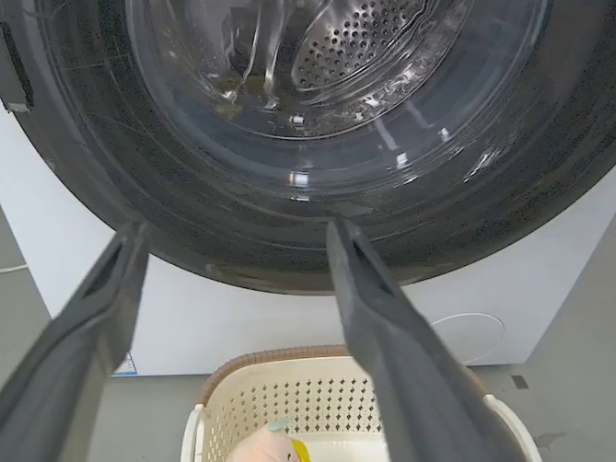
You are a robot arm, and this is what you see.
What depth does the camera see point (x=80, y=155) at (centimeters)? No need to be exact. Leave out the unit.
33
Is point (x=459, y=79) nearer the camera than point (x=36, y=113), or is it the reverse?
point (x=36, y=113)
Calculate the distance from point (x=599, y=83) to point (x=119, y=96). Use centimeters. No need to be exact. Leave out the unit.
35
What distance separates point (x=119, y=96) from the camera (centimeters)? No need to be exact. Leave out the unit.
33
